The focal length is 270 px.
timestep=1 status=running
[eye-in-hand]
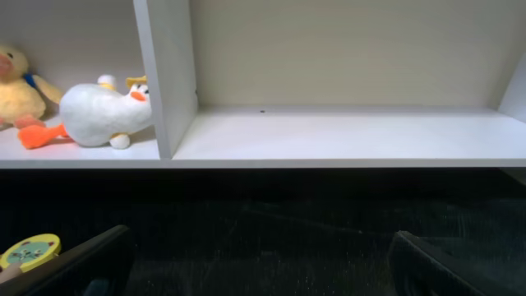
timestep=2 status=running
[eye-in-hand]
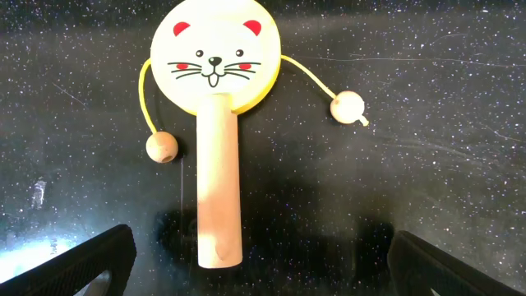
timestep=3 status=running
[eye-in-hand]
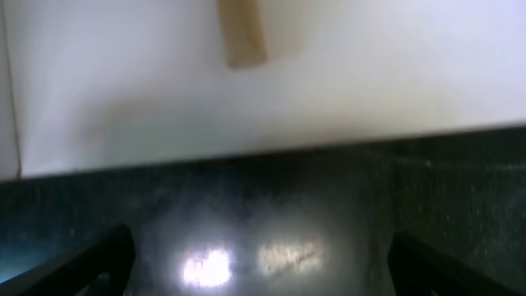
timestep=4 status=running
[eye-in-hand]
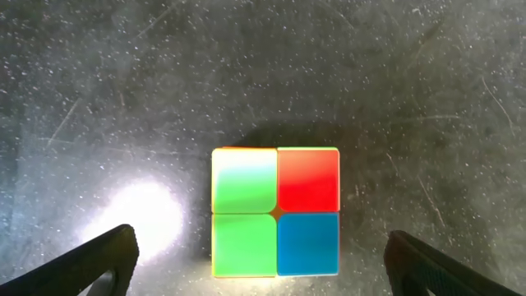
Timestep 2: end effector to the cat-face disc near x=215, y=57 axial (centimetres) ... 2
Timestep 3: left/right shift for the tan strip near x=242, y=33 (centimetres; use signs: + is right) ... -1
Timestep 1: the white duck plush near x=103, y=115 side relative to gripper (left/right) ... left
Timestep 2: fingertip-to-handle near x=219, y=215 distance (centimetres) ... 2
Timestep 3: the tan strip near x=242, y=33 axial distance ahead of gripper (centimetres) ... 5
